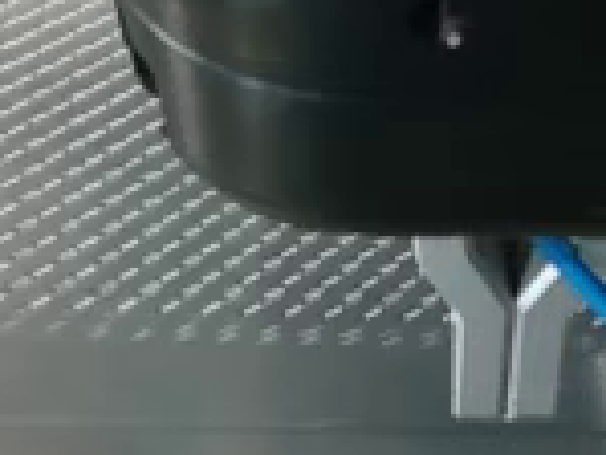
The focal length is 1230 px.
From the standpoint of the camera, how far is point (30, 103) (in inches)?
27.38

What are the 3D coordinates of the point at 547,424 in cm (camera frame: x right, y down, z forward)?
(11.6, 9.3, 57.4)

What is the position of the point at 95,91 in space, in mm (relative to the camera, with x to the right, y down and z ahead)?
(-114, -75, 708)

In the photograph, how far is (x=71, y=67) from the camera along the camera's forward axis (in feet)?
2.359

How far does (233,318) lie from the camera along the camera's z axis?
0.603 metres

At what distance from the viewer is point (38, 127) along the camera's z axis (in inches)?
26.87

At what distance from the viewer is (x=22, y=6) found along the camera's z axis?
753 mm

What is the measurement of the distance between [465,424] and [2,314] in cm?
22.3

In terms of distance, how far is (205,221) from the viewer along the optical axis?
646 mm

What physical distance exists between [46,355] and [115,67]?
21.0 centimetres

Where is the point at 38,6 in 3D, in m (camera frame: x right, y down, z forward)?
(-0.153, -0.129, 0.755)

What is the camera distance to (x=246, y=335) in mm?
597

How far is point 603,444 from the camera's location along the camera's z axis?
569 mm

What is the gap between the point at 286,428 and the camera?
560 mm
